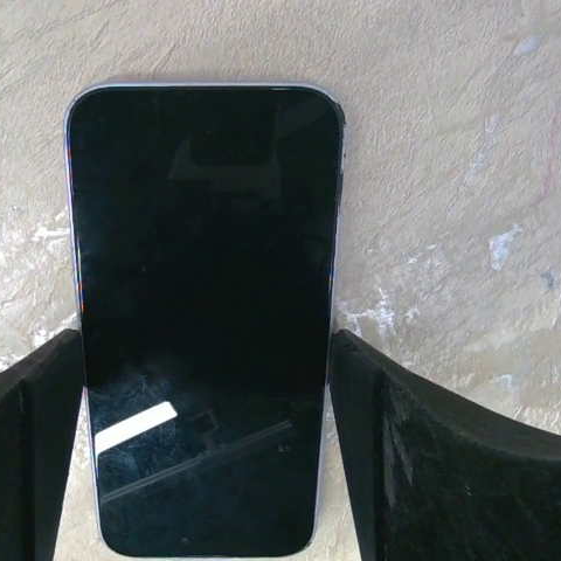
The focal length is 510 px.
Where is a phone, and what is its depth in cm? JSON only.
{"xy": [205, 163], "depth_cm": 12.7}
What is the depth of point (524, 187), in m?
0.136
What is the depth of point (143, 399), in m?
0.150
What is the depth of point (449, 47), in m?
0.125
